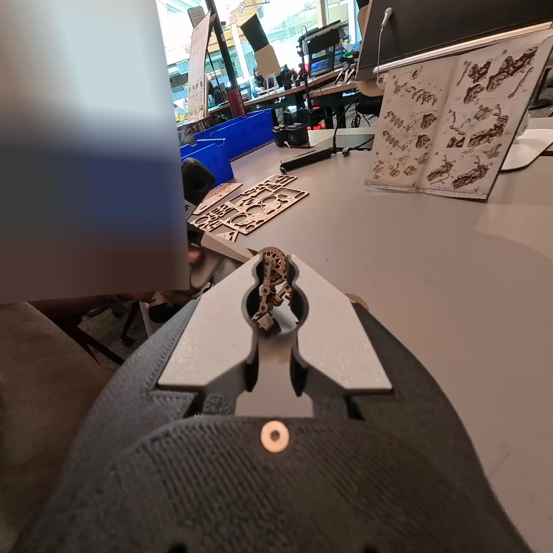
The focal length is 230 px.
In this picture, how far from the camera is the point at x=137, y=337?
Answer:
138.0 cm
In this picture, how far from the camera is the propped instruction booklet at pixel x=448, y=119?
Answer:
31.6 cm
In this picture, how far from the camera is the assembly at pixel x=270, y=281?
Answer:
19.1 cm
In this picture, how far from the camera is the point at x=35, y=462?
Answer:
15.5 cm
